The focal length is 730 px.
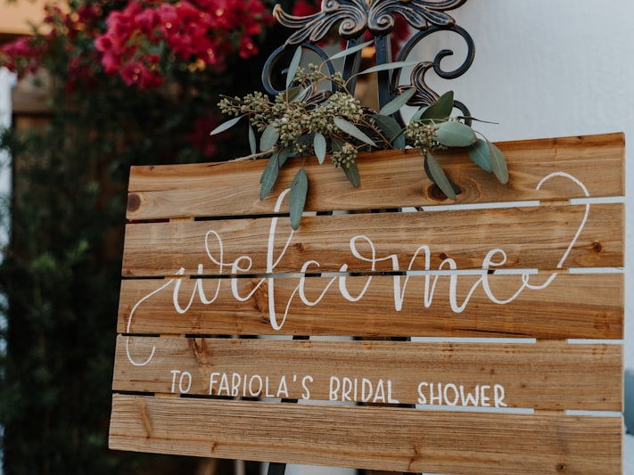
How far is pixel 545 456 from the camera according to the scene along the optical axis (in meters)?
1.06

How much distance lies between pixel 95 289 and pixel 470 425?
179 centimetres

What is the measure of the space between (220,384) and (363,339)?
0.85ft

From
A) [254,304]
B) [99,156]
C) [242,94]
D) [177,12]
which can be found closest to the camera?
[254,304]

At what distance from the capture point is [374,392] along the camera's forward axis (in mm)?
1168

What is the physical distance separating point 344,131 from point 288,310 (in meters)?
0.32

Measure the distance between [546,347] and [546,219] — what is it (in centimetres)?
19

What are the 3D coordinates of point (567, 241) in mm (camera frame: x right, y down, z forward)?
(370, 7, 1064)

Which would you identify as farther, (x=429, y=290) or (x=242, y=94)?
(x=242, y=94)

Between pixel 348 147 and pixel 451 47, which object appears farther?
pixel 451 47

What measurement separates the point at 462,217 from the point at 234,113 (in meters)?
0.44

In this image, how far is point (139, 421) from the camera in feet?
4.44

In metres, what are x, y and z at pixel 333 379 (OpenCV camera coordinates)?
(0.03, 0.23, 1.20)

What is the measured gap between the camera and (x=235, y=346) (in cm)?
129

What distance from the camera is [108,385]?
2.55 meters

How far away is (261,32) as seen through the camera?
6.61 feet

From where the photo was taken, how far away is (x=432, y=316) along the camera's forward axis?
1.15 metres

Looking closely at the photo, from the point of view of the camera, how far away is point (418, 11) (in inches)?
50.8

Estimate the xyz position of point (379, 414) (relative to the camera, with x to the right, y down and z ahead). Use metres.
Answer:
(0.10, 0.28, 1.16)

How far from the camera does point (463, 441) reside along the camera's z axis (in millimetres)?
1108

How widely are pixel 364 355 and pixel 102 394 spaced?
163cm

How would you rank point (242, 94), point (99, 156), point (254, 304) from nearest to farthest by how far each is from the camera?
point (254, 304) → point (242, 94) → point (99, 156)
